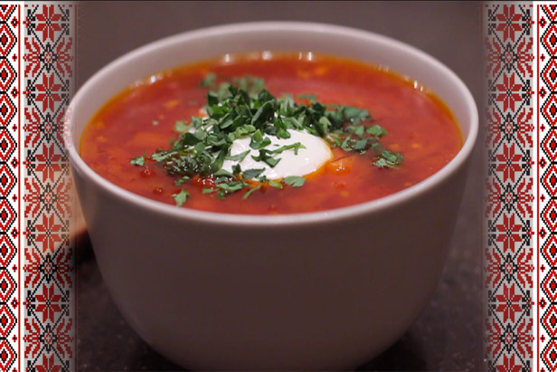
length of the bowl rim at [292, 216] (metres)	0.127
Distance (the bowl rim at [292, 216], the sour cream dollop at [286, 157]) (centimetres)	5.2
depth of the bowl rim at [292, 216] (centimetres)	36.0
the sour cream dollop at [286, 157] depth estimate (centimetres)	40.9
